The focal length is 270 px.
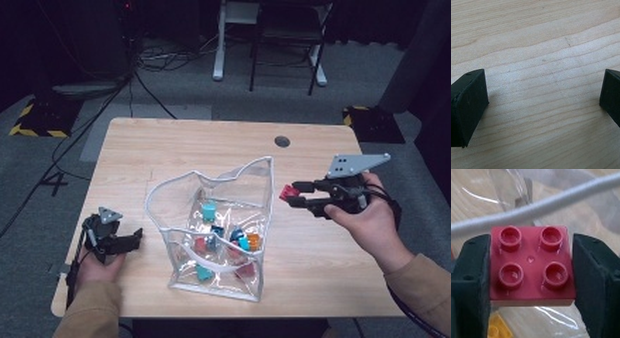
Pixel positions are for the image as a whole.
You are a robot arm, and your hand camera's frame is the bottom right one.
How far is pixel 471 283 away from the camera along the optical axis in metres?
0.07

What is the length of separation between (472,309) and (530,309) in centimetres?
25.6

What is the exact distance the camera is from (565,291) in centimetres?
10.1

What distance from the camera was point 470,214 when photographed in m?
0.40

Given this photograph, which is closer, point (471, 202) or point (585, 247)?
point (585, 247)

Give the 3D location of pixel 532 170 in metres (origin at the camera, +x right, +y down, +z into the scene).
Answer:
(-0.003, -0.076, 0.247)

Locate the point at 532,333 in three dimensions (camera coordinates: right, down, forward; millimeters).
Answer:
(-4, 88, 308)

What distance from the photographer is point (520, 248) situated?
0.12 metres

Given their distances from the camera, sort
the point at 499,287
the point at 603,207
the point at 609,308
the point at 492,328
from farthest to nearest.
the point at 492,328 → the point at 603,207 → the point at 499,287 → the point at 609,308

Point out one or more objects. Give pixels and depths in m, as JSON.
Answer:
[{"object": "red four-stud brick", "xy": [531, 267], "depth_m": 0.109}]

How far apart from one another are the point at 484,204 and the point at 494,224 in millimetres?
315

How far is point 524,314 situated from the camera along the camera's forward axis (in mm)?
319

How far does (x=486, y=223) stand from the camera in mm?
110

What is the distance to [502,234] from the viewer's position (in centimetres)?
11.6

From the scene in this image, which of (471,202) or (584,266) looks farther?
(471,202)

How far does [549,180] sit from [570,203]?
113mm

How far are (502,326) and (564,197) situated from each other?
0.19 m

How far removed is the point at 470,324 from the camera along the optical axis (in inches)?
2.94
